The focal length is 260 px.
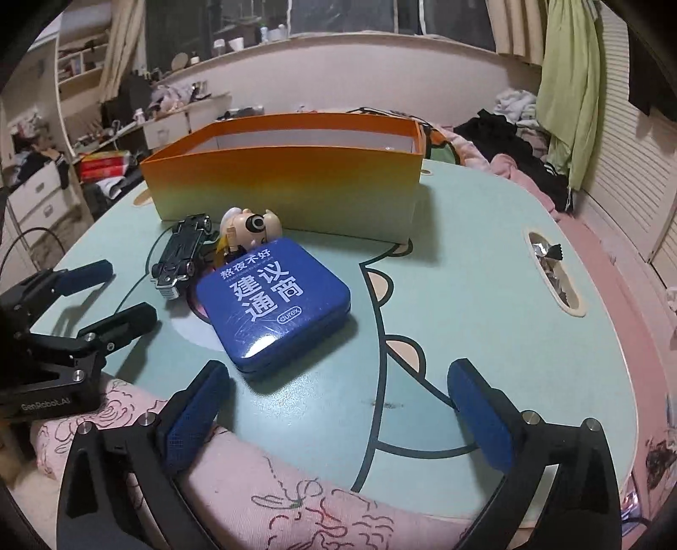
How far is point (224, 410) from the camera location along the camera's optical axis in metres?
0.100

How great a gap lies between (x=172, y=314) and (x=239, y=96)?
1.657 meters

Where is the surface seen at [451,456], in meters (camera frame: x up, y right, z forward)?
(-0.069, 0.047, 0.084)

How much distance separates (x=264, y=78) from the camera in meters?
1.104

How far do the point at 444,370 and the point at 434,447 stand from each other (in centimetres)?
3.8

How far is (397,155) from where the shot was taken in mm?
134

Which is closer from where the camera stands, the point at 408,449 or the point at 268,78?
the point at 408,449

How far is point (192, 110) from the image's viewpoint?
0.975 metres

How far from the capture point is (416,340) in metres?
0.126

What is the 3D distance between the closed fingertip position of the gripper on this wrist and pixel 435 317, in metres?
0.057

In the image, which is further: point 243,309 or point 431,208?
point 431,208

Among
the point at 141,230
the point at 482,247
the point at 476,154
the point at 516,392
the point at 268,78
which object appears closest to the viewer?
the point at 516,392

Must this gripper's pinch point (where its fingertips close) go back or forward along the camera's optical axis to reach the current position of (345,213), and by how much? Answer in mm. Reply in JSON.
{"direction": "forward", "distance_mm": 44}

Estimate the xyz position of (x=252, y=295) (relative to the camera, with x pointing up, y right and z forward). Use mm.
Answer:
(-4, -39, 118)

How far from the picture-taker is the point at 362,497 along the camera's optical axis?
7.1 centimetres

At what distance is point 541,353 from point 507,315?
33 millimetres

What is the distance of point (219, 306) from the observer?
4.52 inches

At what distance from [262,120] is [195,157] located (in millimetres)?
134

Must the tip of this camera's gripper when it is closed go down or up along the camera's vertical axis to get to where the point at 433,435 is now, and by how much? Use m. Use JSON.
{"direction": "down", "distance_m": 0.025}

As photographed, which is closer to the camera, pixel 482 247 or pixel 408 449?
pixel 408 449

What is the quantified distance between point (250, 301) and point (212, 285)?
2.6 cm

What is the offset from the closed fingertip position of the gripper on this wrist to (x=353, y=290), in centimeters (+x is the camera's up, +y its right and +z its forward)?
(3.5, 0.9, 2.1)

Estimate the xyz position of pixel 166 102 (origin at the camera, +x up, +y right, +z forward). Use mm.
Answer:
(1127, -1038, 1022)

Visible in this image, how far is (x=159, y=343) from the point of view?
0.123 m

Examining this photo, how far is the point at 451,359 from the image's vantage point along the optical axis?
0.116 metres

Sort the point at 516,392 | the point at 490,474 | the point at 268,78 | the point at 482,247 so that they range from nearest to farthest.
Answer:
the point at 490,474
the point at 516,392
the point at 482,247
the point at 268,78

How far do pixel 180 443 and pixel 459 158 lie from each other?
41.1 cm
